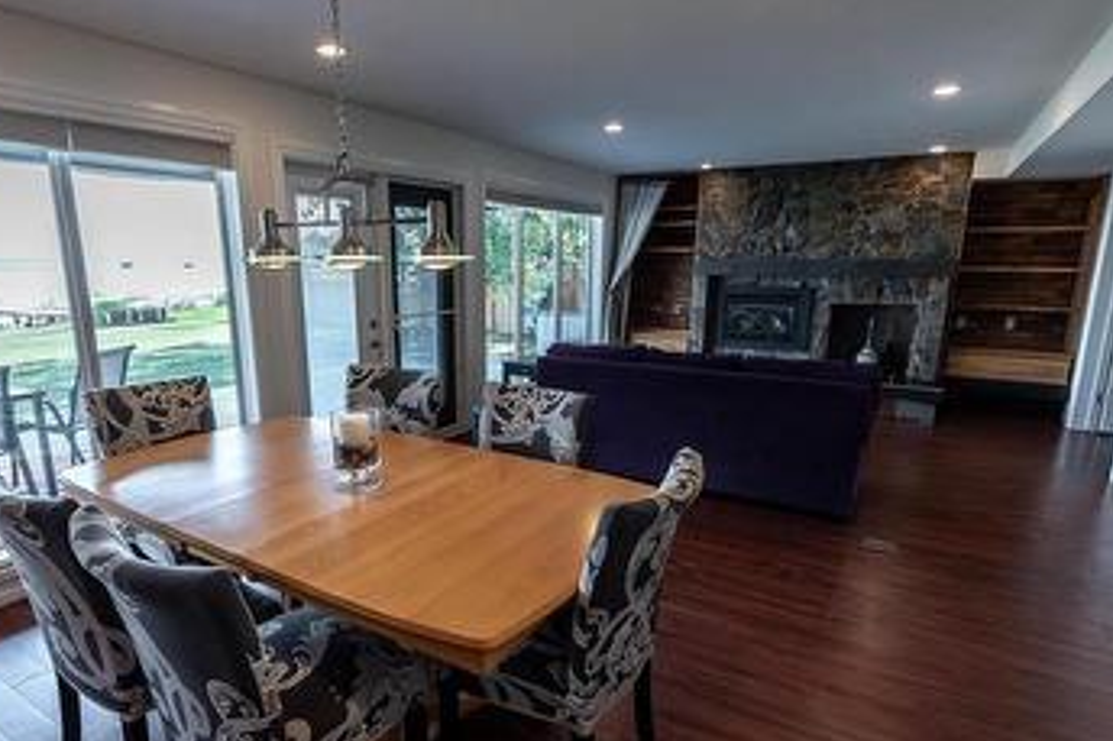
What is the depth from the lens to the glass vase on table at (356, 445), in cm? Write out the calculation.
Opposite edges: (355, 410), (357, 489)
True size across the view ≈ 25.5 cm
Size in the image = √((357 - 355)² + (489 - 410)²) = 79 px
Focal length ≈ 650 px
Depth = focal length × true size / size in the image = 650 × 25.5 / 79 = 209.8 cm
